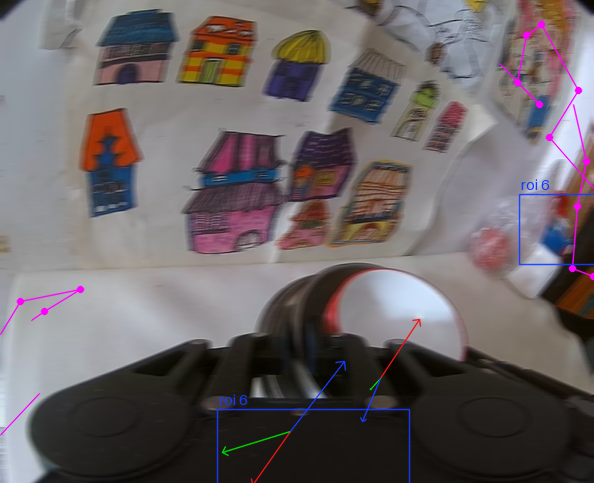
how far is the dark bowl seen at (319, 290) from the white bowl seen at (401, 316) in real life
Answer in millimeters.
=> 67
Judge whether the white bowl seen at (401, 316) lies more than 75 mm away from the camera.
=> Yes
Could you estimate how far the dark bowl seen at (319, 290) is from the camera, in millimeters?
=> 163
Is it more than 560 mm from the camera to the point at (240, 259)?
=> No
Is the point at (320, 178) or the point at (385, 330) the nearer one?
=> point at (385, 330)
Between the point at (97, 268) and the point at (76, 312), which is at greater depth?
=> point at (97, 268)
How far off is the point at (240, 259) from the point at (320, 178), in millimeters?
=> 104
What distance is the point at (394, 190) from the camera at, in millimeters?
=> 275
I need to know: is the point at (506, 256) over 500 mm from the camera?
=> No
